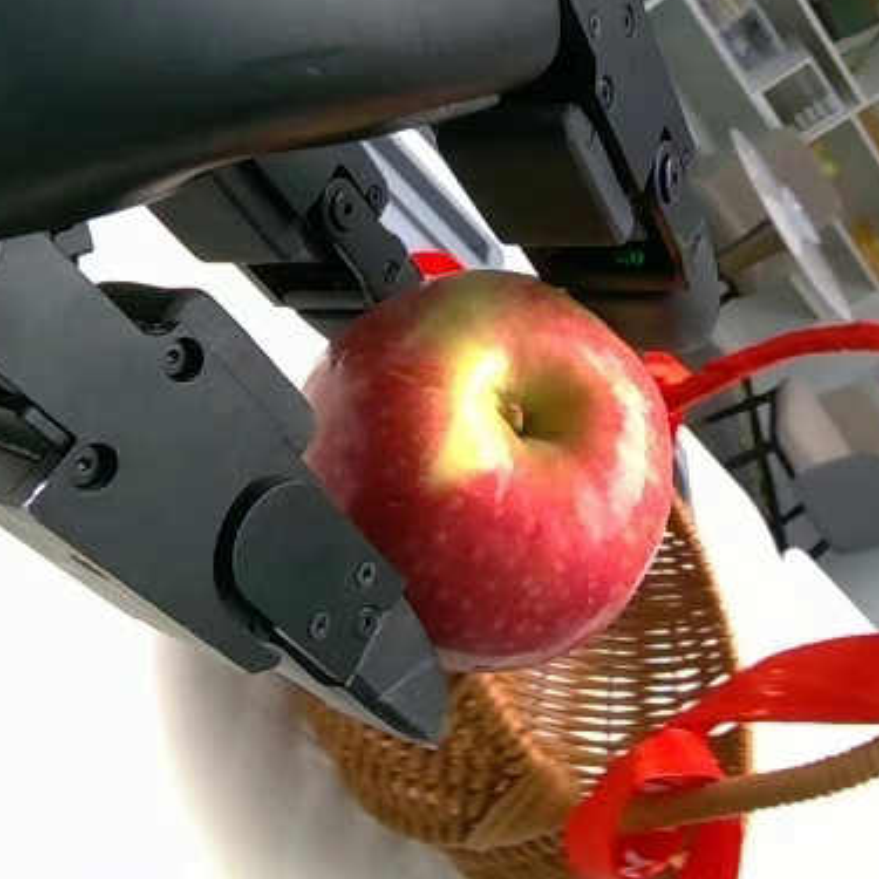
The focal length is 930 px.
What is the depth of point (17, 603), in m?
0.241
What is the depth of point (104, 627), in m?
0.257
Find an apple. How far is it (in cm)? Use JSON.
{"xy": [493, 441], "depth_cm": 13.6}
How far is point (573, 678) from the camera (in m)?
0.361
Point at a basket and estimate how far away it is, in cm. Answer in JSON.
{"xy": [676, 641], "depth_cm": 36.2}
